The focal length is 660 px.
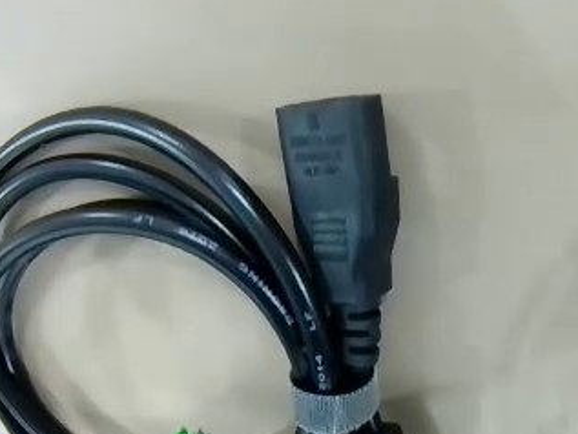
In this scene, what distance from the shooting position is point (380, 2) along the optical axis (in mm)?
138

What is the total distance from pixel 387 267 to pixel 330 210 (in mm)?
19

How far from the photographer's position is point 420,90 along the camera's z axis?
0.468ft

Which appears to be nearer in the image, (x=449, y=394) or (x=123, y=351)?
(x=449, y=394)

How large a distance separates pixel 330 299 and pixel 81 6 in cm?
9.4

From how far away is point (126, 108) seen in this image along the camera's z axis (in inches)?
6.33

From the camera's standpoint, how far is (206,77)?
153 mm

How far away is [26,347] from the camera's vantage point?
196 millimetres

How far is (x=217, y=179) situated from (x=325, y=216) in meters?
0.026

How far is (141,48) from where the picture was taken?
15.5 cm

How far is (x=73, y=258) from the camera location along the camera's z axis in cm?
18.0

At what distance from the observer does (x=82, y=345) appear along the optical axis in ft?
0.623

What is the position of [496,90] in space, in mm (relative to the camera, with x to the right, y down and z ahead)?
(45, -28, 138)

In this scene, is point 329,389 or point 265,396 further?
point 265,396

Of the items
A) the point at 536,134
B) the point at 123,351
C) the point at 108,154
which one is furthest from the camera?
the point at 123,351

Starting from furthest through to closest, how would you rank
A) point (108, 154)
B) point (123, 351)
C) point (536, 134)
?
point (123, 351) > point (108, 154) > point (536, 134)

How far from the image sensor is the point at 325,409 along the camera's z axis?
5.75 inches

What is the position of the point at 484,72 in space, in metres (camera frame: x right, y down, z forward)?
(0.042, -0.032, 0.137)

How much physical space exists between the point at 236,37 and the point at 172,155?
3.0 cm

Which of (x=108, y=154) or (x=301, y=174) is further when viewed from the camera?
(x=108, y=154)

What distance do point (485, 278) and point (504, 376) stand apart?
0.029m

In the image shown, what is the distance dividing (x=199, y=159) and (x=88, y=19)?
49 millimetres

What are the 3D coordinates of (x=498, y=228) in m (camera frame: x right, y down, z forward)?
(0.049, 0.002, 0.149)
